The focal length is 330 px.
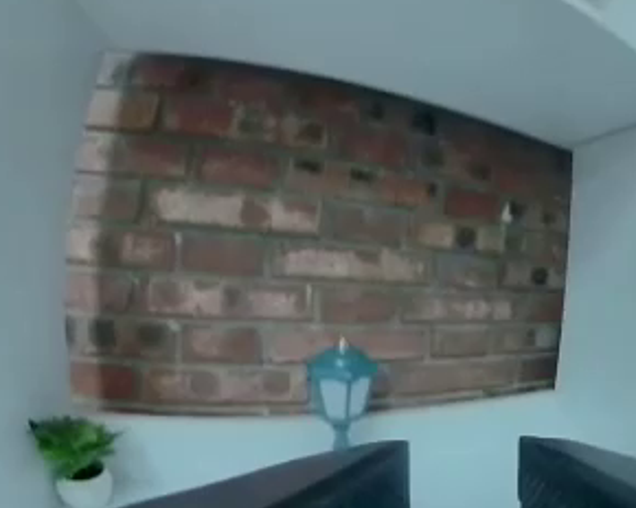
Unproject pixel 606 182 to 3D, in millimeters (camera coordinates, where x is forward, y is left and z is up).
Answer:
(364, -414, 121)

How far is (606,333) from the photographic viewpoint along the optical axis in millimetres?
341

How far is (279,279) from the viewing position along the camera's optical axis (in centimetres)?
50.5

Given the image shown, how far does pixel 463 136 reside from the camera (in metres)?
0.53

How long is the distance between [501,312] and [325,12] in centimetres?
52.8

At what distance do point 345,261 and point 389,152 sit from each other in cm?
18.6

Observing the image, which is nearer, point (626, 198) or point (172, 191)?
point (626, 198)

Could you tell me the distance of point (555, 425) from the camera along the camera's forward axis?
416mm

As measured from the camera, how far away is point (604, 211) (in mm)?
366

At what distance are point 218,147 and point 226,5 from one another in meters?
0.20

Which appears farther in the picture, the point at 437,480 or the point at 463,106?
the point at 463,106

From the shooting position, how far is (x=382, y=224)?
20.30 inches

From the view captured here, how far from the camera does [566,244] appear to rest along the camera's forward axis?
0.54 meters

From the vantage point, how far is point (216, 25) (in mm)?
363

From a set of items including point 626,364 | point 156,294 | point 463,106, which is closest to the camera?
point 626,364

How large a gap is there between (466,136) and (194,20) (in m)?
0.43

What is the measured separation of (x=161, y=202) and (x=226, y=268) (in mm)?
131

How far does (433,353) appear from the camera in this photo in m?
0.52

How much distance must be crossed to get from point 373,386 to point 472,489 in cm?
21.9

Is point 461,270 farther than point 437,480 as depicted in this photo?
Yes

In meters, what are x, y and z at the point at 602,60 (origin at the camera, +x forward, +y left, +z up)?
(0.239, -0.273, 0.222)

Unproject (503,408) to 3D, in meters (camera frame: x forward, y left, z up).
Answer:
(0.430, -0.273, -0.248)

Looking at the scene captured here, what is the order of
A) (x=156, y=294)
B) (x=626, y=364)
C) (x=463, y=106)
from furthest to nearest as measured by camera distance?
1. (x=156, y=294)
2. (x=463, y=106)
3. (x=626, y=364)
